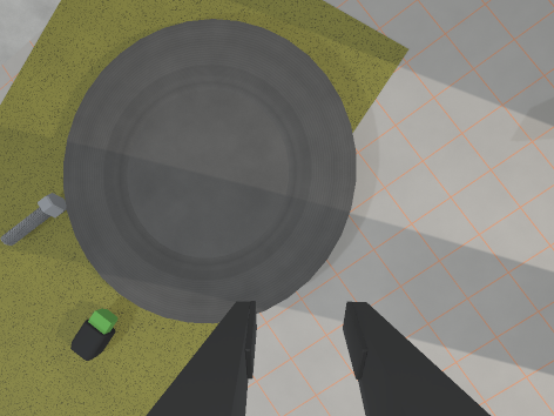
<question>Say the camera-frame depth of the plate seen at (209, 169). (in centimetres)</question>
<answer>~25.3 centimeters.</answer>
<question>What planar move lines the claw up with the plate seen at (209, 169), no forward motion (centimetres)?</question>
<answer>7.1 centimeters to the left, 1.6 centimeters up.</answer>
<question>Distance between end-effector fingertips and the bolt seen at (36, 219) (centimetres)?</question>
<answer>~27.8 centimeters.</answer>
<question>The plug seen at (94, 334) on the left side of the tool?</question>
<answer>Yes.</answer>
